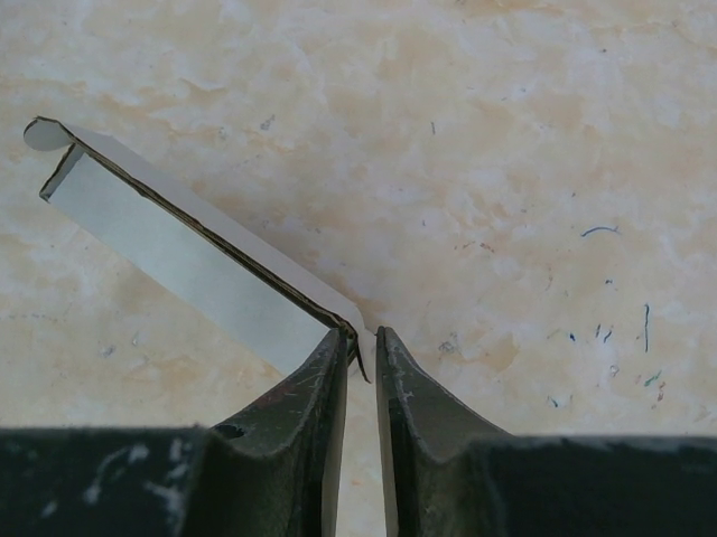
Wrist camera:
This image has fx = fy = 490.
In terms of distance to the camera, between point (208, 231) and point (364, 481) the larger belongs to point (364, 481).
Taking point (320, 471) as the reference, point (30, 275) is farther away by 17.3 cm.
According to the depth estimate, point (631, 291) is 24.4 cm from the camera.
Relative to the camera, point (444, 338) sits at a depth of 24.3 cm.
